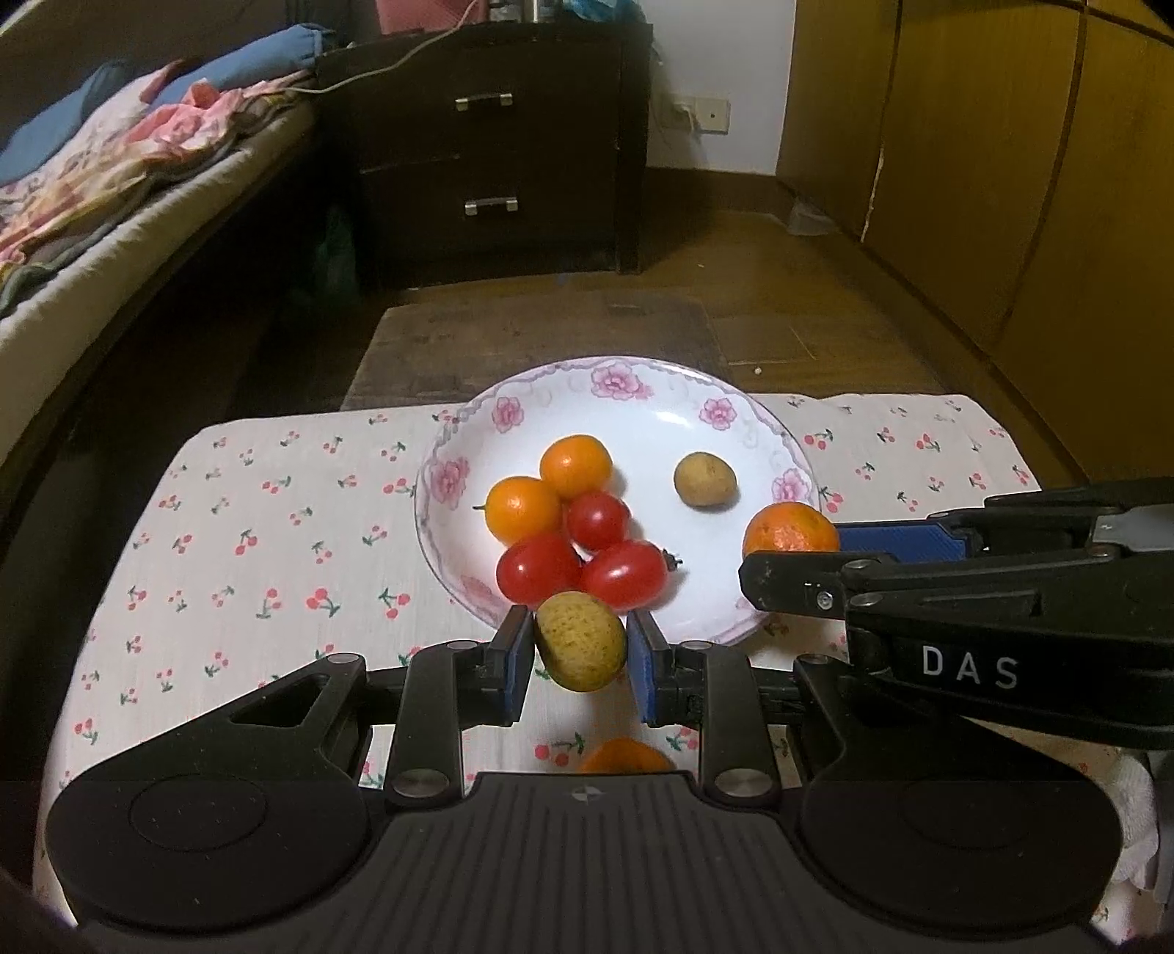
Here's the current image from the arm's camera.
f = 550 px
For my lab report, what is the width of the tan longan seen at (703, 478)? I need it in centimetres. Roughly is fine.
3 cm
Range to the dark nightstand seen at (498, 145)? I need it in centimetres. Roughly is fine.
79 cm
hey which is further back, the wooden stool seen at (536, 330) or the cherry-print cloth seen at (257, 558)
the wooden stool
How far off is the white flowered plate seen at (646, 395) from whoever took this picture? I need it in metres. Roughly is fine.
0.31 m
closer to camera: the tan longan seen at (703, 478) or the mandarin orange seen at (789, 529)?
the mandarin orange
